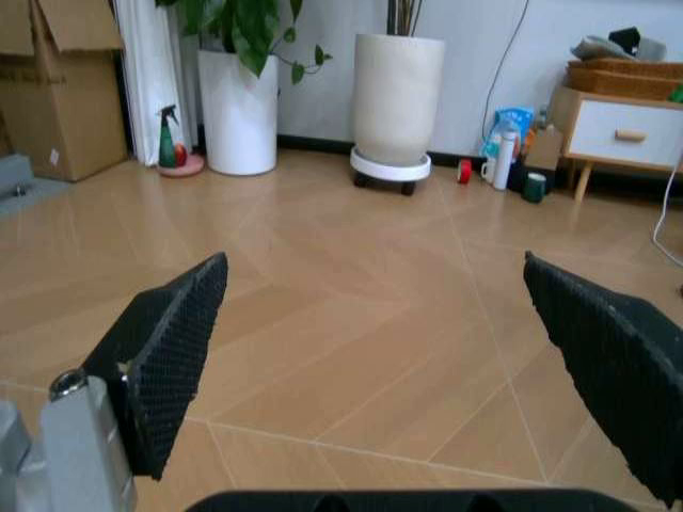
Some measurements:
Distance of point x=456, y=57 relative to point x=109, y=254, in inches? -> Looks like 70.5 inches.
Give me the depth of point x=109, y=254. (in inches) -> Approximately 41.9 inches.
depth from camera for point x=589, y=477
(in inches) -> It's 24.7 inches away.
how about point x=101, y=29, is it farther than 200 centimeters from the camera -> No
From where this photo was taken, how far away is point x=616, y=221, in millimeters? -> Looks like 1588 millimeters.
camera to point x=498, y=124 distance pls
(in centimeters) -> It's roughly 189.6 centimeters from the lens.
